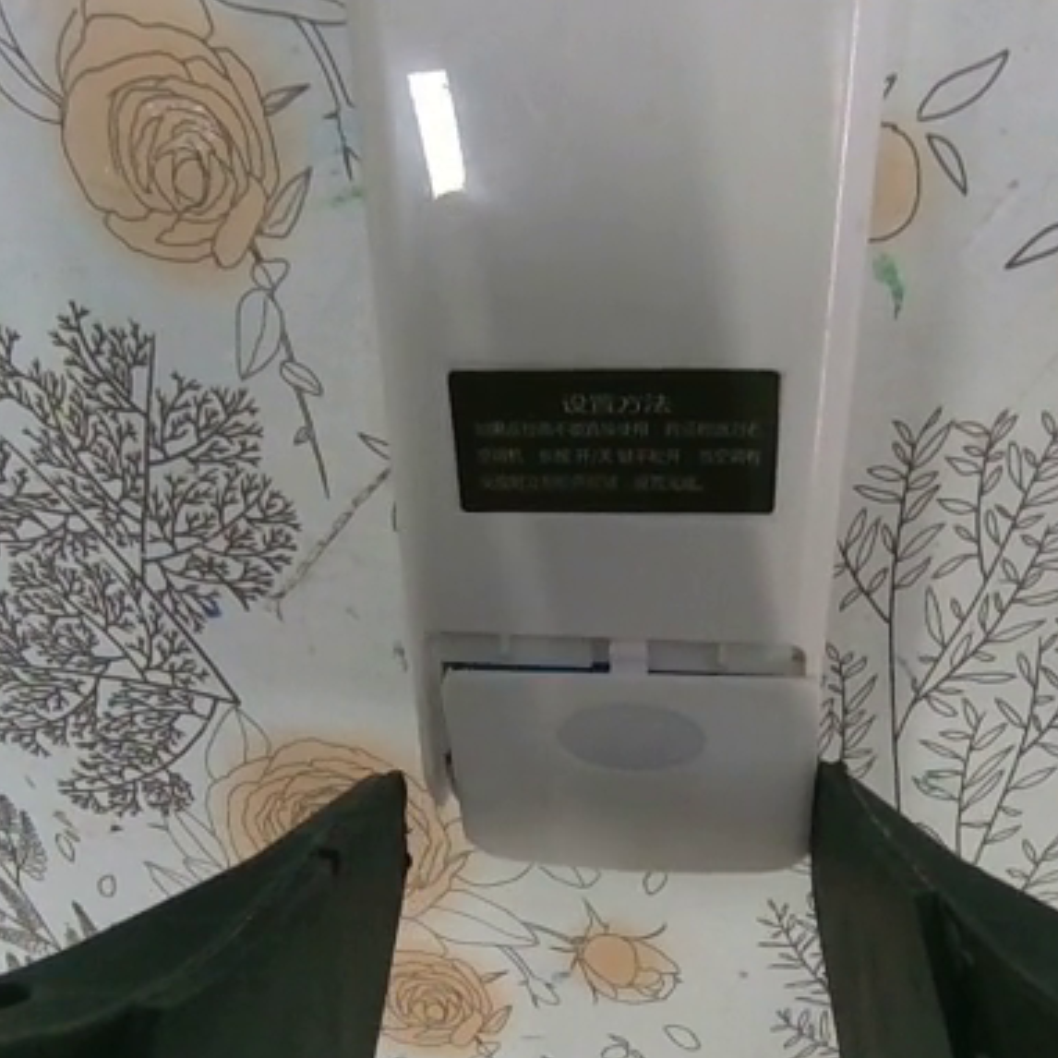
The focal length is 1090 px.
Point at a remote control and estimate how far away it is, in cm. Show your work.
Pixel: (613, 286)
Endpoints: (391, 426), (843, 426)
Size in the image = 843 − 391 = 452 px
Real size ≈ 5.0 cm
Depth = focal length × real size ÷ size in the image = 1090 × 5.0 ÷ 452 = 12.1 cm
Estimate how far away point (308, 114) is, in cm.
12.4
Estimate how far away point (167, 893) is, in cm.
19.2
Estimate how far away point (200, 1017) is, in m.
0.077
